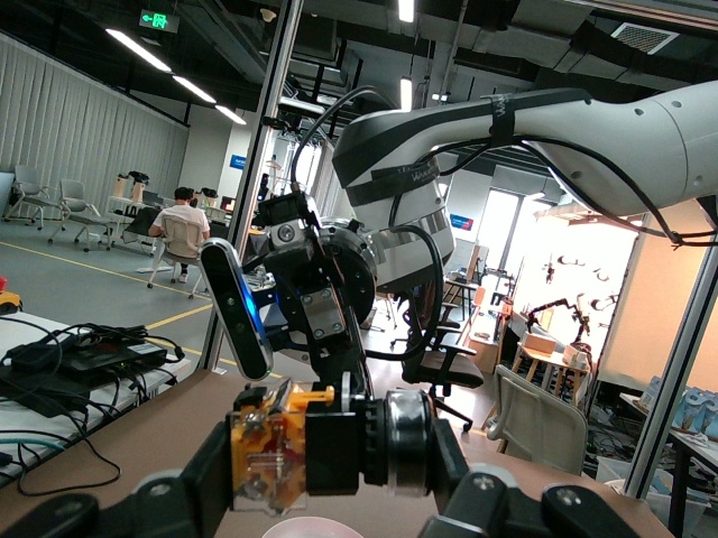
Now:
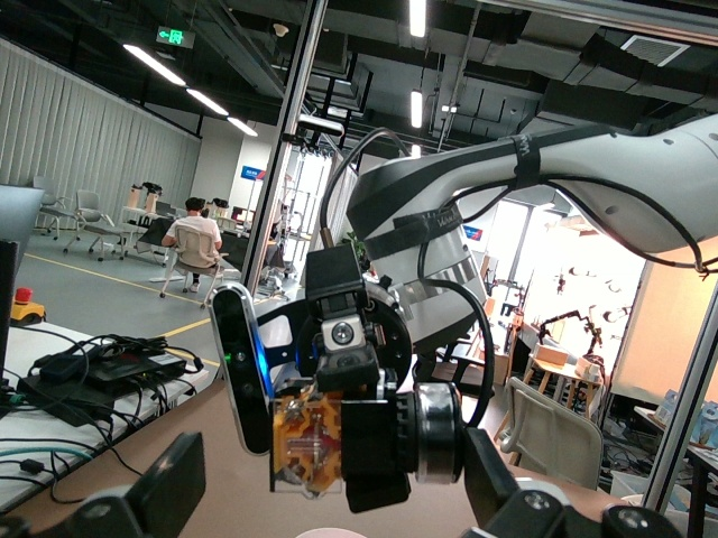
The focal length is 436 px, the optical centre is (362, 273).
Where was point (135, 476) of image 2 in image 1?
[110, 467]
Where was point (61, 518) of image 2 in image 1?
[27, 510]
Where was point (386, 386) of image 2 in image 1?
moved
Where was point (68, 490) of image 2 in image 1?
[37, 482]
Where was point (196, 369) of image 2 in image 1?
[177, 358]
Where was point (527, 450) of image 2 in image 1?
[513, 436]
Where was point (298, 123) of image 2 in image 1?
[279, 106]
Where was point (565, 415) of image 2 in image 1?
[551, 402]
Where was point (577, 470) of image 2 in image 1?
[562, 455]
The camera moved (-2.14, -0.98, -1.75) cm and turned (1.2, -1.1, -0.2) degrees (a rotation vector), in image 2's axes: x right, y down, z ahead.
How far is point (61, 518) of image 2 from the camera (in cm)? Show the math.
Match in image 1: (27, 510)
Lens distortion: small
Corrected for the turn = (27, 510) rotated by (-1.2, 1.1, 0.2) degrees = (36, 517)
Disparity in x = 36 - 61 = -25 px
Pixels from centre = 36 - 362 = -326 px
Depth = (focal length × move right - pixels from centre × move ahead) / disparity = (436 × (-2.14) - (-326) × (-1.75)) / (-25) = (-933.04 - 570.5) / (-25) = -1503.54 / (-25) = 60.1 cm
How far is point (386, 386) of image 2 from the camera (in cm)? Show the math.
Match in image 1: it moved, so can't triangulate
Depth ≈ 17.0 cm
